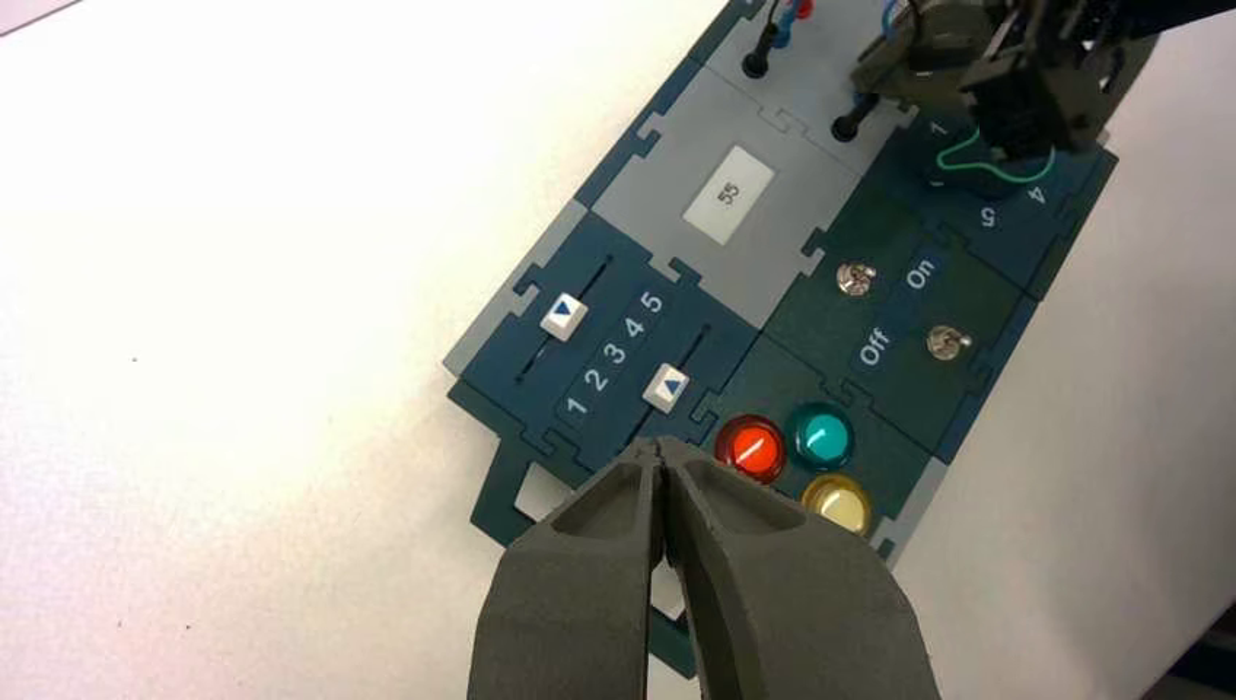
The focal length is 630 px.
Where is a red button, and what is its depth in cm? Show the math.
Location: (752, 448)
Edges: (721, 429), (786, 461)
Span in the image = √((786 − 721)² + (461 − 429)²) = 72 px
True span ≈ 3.3 cm
Depth = focal length × true span / span in the image = 630 × 3.3 / 72 = 28.9 cm
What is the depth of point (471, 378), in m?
0.282
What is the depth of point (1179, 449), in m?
0.409
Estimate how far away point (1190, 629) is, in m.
0.389
